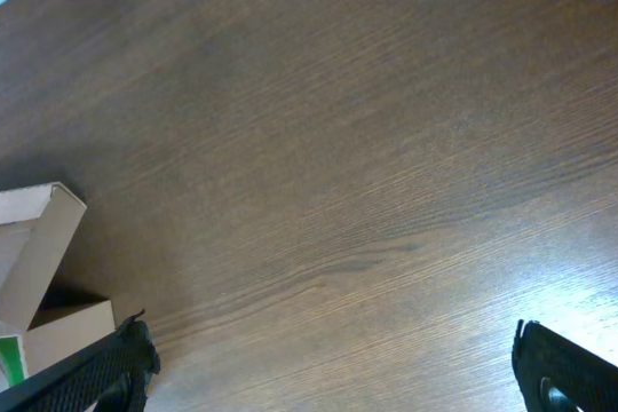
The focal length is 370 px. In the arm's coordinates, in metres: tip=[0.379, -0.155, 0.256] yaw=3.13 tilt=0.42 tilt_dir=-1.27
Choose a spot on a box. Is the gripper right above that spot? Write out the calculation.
Box: at (25, 218)
Spot straight below the gripper: (375, 233)
Offset right in the picture: about -0.337 m
Offset up in the picture: about 0.013 m
Picture right, in the arm's axes = (cos(yaw), sin(yaw)) = (cos(3.13), sin(3.13)) = (-1.000, 0.012)
Picture up, in the arm's axes = (-sin(yaw), cos(yaw)) = (-0.012, -1.000)
Move = offset right * picture right + offset up * picture up = -0.337 * (-1.000, 0.012) + 0.013 * (-0.012, -1.000) = (0.337, -0.017) m
New position = tip + move = (0.379, -0.155) + (0.337, -0.017) = (0.716, -0.172) m
Length of the move = sqrt(0.337^2 + (-0.017)^2) = 0.337 m
Lined up (within 0.02 m)? 0.337 >= 0.02, so no
